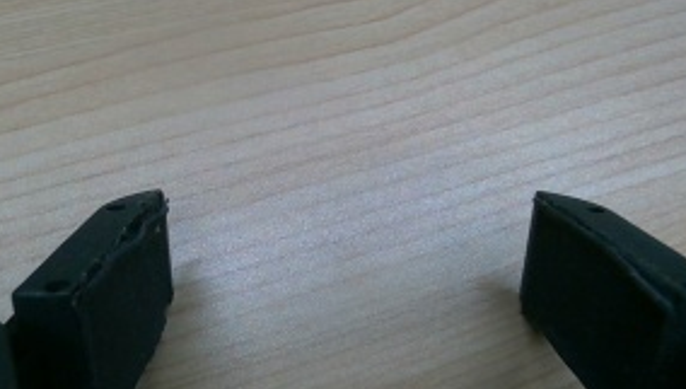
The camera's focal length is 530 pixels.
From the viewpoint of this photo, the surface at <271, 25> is 141 millimetres away.
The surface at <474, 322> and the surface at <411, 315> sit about 12 millimetres from each other.
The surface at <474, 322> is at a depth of 105 millimetres.
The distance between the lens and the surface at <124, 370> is 70 millimetres.
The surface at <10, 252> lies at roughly 104 millimetres from the camera.
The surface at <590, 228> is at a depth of 81 millimetres.
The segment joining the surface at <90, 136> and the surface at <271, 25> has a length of 56 millimetres.
